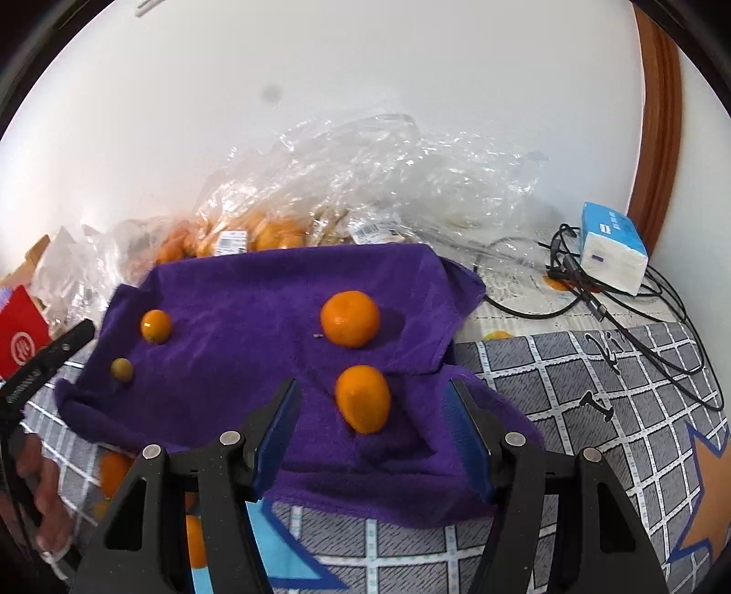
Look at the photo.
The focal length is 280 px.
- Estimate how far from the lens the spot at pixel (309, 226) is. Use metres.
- 0.319 m
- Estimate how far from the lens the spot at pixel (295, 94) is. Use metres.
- 0.277 m
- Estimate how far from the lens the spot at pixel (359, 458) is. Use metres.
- 0.143 m
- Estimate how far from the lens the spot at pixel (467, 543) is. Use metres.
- 0.105 m
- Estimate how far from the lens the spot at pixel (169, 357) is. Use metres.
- 0.207 m
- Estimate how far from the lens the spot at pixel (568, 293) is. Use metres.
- 0.245 m
